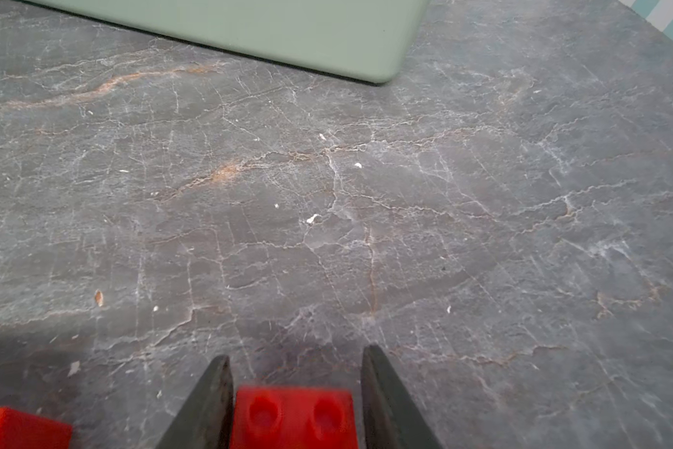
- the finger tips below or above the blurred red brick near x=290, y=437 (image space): above
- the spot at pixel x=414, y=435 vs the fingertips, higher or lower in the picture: lower
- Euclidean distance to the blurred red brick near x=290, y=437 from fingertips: 22 millimeters
